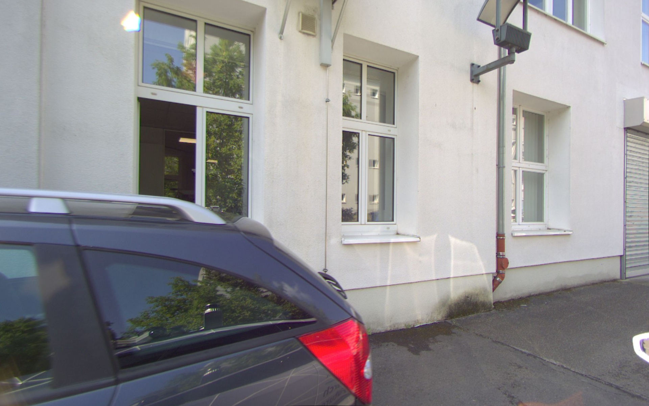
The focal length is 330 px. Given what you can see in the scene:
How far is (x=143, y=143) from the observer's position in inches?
110

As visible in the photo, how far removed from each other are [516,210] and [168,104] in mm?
5367

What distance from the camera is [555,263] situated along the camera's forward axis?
249 inches

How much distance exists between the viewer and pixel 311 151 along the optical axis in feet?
13.3

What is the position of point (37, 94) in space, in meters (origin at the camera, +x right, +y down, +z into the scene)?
(-2.20, -0.81, 2.53)

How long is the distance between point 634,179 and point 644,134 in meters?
1.08

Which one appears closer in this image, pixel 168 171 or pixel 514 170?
pixel 168 171

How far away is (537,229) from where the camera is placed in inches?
256

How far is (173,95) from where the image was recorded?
2.93 m

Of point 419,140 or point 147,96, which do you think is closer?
point 147,96

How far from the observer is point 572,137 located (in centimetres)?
678

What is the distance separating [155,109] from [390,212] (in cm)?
274

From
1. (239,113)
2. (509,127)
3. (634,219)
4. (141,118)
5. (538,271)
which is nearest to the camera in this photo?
(141,118)

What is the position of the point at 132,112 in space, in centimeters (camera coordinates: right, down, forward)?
(-161, -74, 275)

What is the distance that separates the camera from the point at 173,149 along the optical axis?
296cm

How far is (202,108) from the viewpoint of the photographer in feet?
10.1

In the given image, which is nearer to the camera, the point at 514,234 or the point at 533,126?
the point at 514,234

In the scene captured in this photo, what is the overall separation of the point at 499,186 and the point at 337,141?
295 cm

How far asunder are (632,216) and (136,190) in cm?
1002

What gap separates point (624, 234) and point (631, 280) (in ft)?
3.88

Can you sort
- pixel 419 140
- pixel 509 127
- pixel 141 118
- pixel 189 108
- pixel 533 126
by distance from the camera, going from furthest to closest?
pixel 533 126, pixel 509 127, pixel 419 140, pixel 189 108, pixel 141 118

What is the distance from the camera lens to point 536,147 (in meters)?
7.09

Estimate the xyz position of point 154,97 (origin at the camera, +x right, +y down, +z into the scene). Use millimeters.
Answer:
(-1478, -890, 2853)
